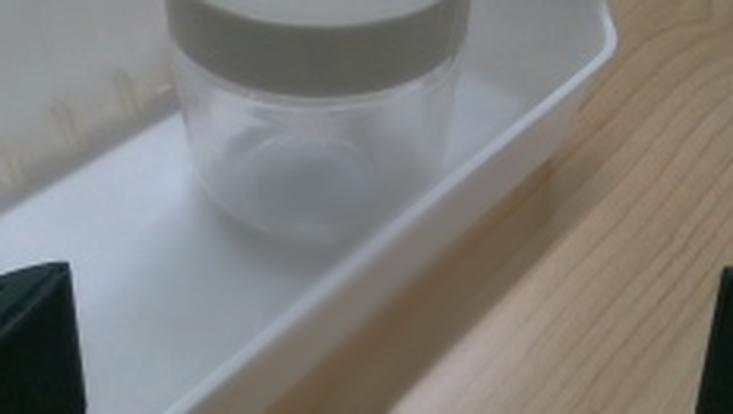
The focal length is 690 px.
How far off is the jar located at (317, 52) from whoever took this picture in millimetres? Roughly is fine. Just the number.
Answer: 151
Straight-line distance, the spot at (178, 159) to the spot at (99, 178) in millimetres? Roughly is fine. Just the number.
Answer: 28
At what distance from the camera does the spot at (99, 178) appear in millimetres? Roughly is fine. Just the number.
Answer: 236
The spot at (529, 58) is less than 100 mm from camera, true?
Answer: no
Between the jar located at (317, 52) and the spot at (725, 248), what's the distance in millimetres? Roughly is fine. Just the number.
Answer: 162
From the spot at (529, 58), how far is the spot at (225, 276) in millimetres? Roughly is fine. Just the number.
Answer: 136
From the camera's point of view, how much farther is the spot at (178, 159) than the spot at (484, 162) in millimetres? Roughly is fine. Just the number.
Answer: 64
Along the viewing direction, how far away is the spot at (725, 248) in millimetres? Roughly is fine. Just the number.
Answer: 234
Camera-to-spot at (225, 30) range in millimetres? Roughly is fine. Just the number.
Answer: 153
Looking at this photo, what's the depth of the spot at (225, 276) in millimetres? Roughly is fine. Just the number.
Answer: 213
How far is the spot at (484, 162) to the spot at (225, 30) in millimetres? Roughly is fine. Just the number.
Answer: 73
